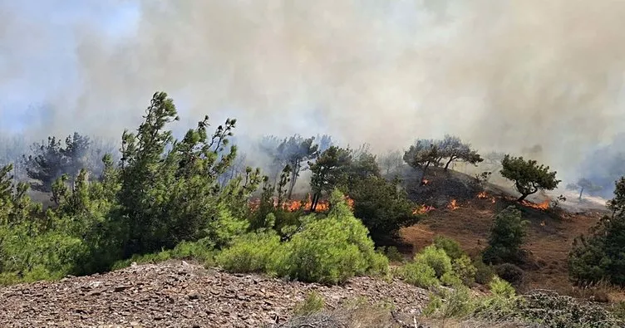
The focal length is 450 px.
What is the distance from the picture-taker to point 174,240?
9844 mm

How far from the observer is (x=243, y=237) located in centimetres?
1002

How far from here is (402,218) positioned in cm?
2058

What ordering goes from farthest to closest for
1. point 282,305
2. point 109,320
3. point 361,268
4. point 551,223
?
point 551,223 > point 361,268 > point 282,305 > point 109,320

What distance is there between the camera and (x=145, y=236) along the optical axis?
955 cm

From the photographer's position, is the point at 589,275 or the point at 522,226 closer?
the point at 589,275

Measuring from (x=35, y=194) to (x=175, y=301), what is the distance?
138 feet

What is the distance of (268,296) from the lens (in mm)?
5746

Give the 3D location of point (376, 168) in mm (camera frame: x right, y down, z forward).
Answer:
(4645, 304, 32594)

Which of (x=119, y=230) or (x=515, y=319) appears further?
(x=119, y=230)

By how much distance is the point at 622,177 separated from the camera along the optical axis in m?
16.9

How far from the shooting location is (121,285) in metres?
5.57

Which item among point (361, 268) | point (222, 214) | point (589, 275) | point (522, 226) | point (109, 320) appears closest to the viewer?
point (109, 320)

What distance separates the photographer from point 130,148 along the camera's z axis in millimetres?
9867

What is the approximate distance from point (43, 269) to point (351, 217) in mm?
6678

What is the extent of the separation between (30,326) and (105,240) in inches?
200

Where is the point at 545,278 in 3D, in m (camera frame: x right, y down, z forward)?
(7.68, 3.78, 14.70)

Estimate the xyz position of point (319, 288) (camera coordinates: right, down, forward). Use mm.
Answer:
(107, 1880, 6727)

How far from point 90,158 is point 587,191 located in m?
47.3

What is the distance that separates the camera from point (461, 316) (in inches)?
222

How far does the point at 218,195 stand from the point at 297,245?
397cm

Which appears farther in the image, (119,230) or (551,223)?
(551,223)

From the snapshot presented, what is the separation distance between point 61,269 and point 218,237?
3.12 m
